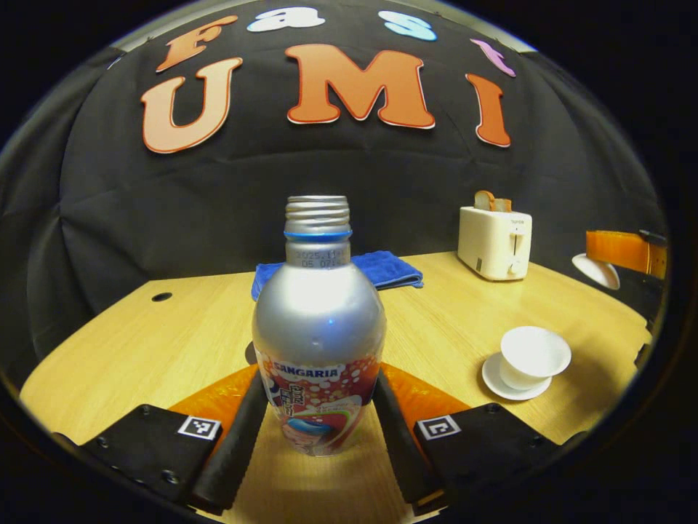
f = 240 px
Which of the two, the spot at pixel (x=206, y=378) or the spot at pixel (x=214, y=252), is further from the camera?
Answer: spot at pixel (x=214, y=252)
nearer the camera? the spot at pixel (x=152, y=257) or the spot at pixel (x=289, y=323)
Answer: spot at pixel (x=289, y=323)
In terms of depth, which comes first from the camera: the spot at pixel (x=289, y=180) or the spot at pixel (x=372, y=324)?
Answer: spot at pixel (x=372, y=324)
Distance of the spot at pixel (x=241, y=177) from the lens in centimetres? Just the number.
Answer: 45.2
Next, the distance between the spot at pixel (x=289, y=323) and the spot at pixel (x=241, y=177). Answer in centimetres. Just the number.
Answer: 49.2
